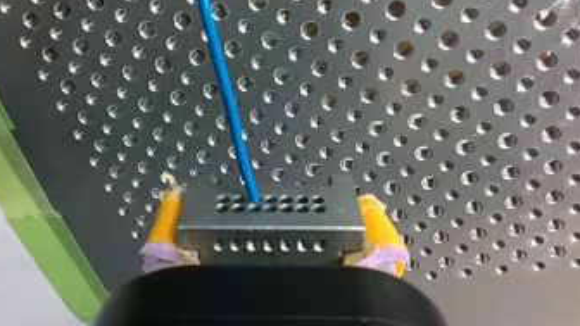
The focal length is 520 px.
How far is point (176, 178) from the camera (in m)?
0.313
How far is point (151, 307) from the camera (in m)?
0.082
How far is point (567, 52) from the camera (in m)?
0.234
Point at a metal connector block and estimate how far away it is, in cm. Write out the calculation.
Pixel: (299, 228)
Edges: (180, 222), (361, 220)
Span in pixels = sqrt((361 - 180)**2 + (222 - 220)**2) = 181 px
Actual span ~ 3.9 cm
Depth = focal length * actual span / span in pixels = 520 * 3.9 / 181 = 11.2 cm
